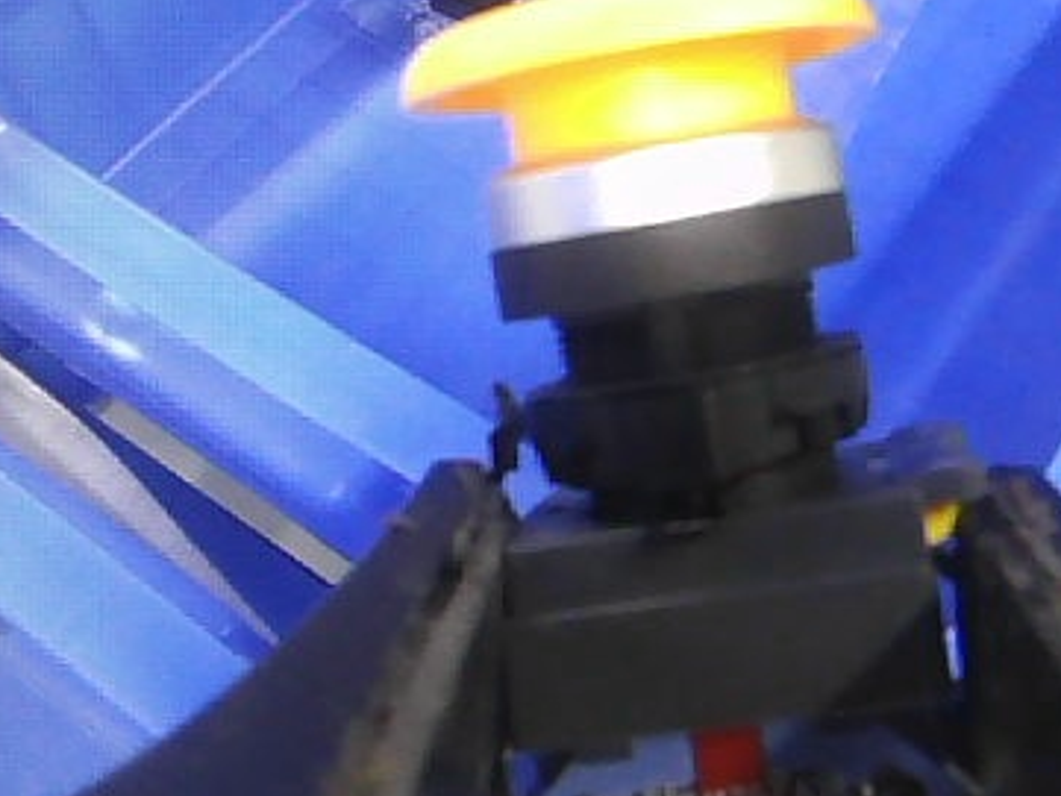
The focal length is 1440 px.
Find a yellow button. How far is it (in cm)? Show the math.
Pixel: (603, 69)
Edges: (405, 105), (874, 22)
Size in the image = sqrt((874 - 405)^2 + (105 - 22)^2) = 476 px
True size ≈ 3.7 cm
Depth = focal length * true size / size in the image = 1440 * 3.7 / 476 = 11.2 cm
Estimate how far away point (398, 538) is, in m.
0.10
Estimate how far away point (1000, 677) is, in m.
0.10
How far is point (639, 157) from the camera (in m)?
0.10
